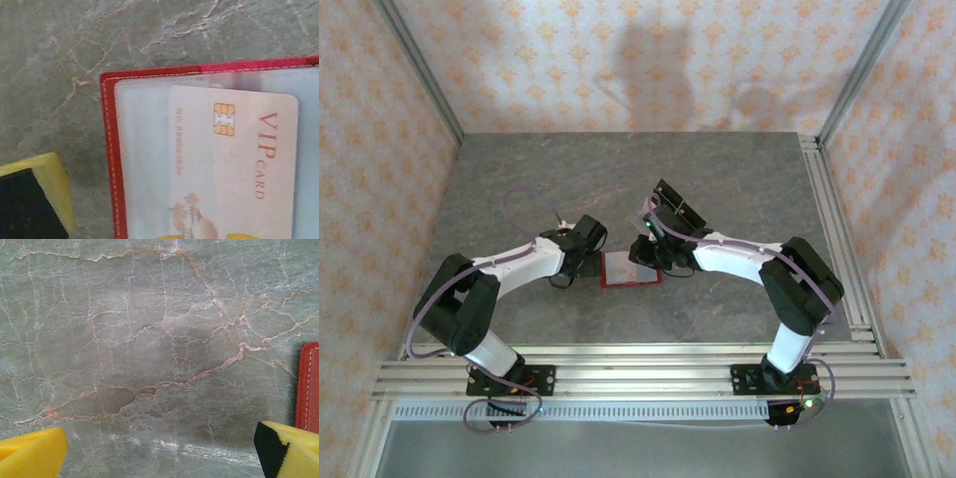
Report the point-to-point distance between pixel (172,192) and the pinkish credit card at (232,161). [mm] 35
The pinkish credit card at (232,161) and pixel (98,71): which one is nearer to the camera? pinkish credit card at (232,161)
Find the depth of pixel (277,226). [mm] 127
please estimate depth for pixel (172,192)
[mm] 158
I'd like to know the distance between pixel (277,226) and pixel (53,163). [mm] 103
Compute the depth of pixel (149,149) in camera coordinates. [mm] 165
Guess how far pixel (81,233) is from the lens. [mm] 221
